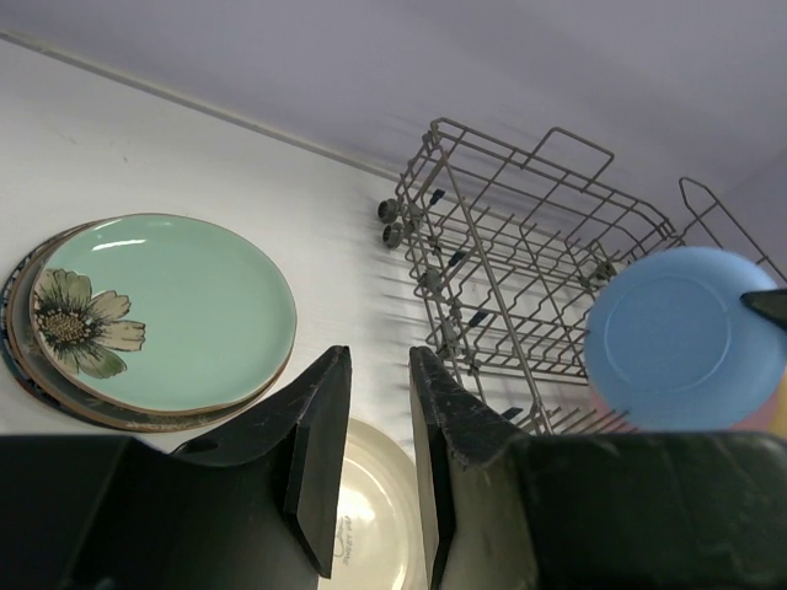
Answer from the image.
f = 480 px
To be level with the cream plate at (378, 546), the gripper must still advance 1.4 cm.
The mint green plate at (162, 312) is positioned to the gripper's left.
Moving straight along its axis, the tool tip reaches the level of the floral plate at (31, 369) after 9.0 cm.
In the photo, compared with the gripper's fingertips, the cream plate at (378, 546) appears lower.
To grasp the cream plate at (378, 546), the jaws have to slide left.
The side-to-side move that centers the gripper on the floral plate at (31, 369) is 24.7 cm left.
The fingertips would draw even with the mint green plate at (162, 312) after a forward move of 16.4 cm.
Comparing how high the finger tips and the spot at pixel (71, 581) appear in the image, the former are higher.
